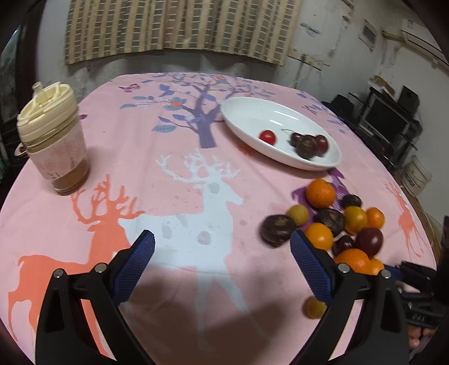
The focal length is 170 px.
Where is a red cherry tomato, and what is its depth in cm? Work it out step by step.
Location: (267, 136)
Edge pixels: (260, 132), (276, 140)
Size in pixels = √((276 − 260)² + (140 − 132)²) = 18 px
True size ≈ 2.7 cm
Depth = focal length × true size / size in pixels = 170 × 2.7 / 18 = 25.5 cm
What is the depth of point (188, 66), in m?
0.90
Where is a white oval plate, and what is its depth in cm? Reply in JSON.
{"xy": [247, 116], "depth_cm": 35.1}
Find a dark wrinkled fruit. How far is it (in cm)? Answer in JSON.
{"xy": [276, 228], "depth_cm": 15.5}
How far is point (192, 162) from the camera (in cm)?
22.8
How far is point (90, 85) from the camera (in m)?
0.77
